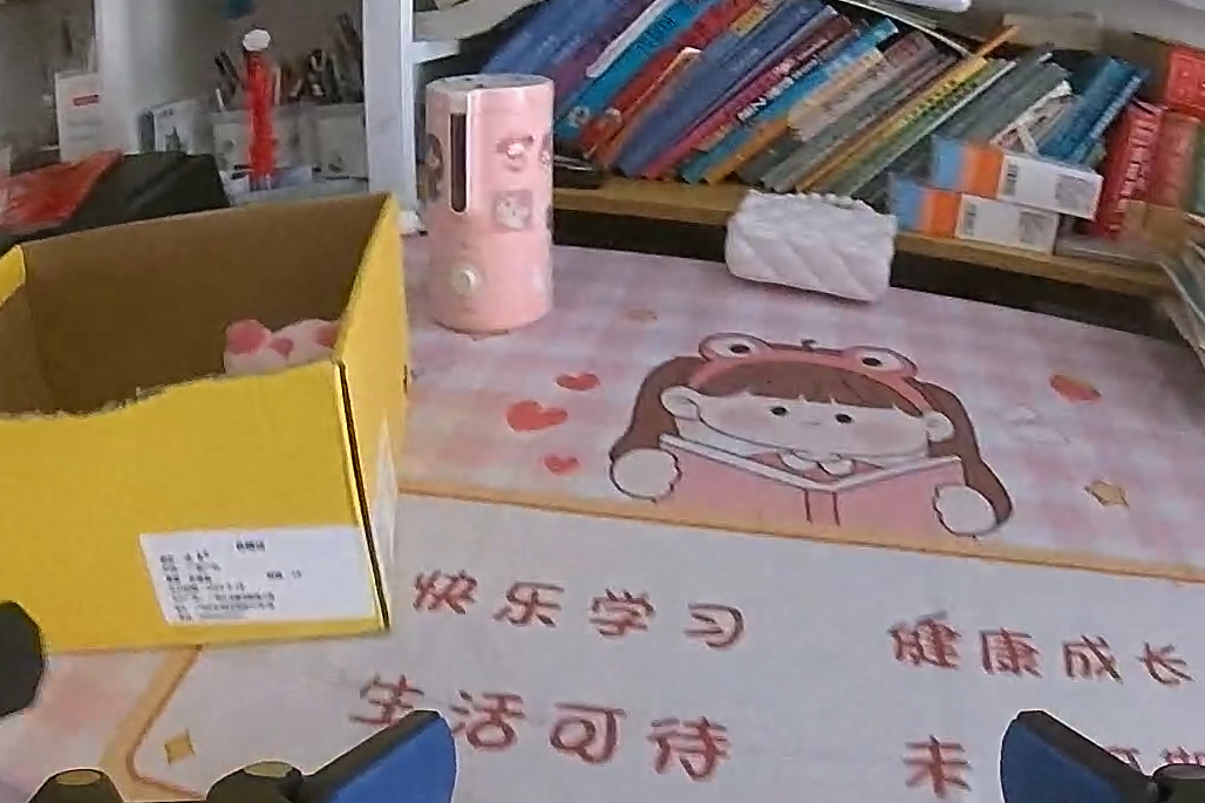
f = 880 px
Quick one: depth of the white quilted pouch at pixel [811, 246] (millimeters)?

Approximately 619 millimeters.

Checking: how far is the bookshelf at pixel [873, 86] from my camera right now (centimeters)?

Approximately 69.0 centimeters.

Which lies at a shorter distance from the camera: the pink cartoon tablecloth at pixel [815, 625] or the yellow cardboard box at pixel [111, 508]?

The yellow cardboard box.

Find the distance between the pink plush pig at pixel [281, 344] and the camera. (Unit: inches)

Approximately 14.5 inches.

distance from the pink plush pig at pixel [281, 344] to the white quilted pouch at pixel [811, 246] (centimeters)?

Approximately 38.7 centimeters.

